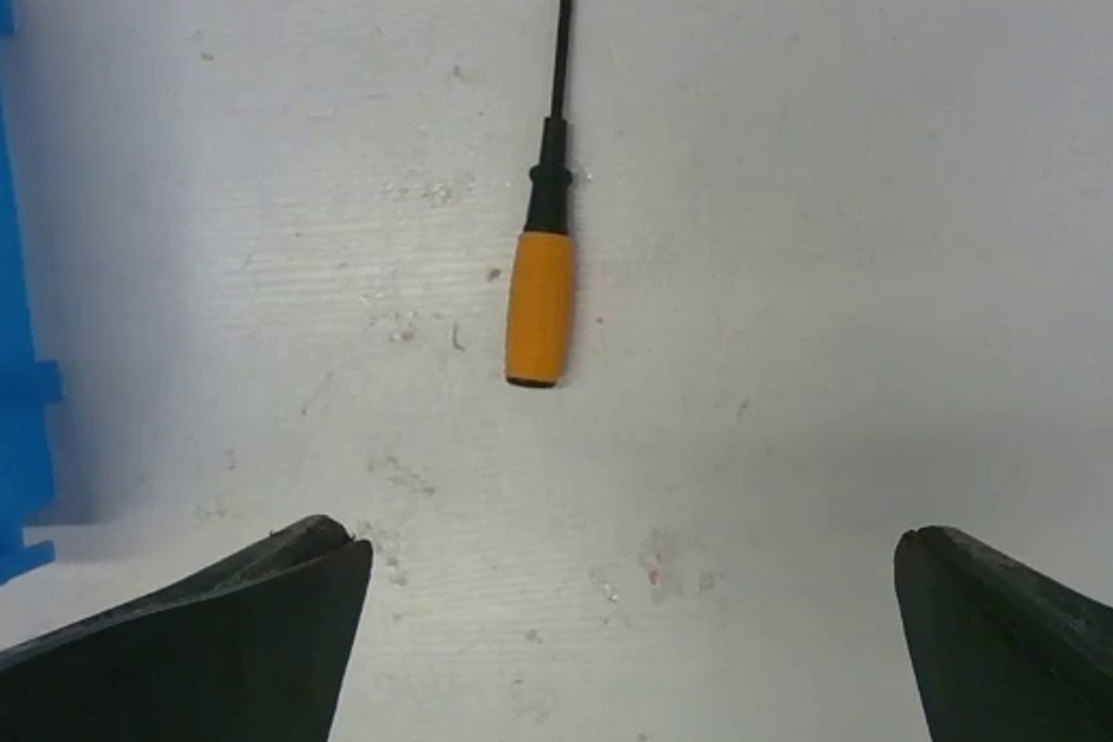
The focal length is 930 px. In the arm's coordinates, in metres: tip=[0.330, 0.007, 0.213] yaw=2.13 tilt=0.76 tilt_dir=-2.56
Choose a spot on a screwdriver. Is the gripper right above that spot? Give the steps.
Screwdriver: pixel (541, 297)
Where the gripper would land: (648, 413)
Error right in the image ~ -0.037 m
Error up in the image ~ 0.043 m
Image right, in the arm's axes = (cos(yaw), sin(yaw)) = (cos(2.13), sin(2.13)) = (-0.531, 0.848)
Image up, in the arm's axes = (-sin(yaw), cos(yaw)) = (-0.848, -0.531)
Move = error right * image right + error up * image up = -0.037 * (-0.531, 0.848) + 0.043 * (-0.848, -0.531) = (-0.017, -0.054) m
Goal = tip + move = (0.330, 0.007) + (-0.017, -0.054) = (0.313, -0.047) m
Distance to move = sqrt((-0.017)**2 + (-0.054)**2) = 0.057 m
Lined up (within 0.02 m)? 0.057 >= 0.02, so no
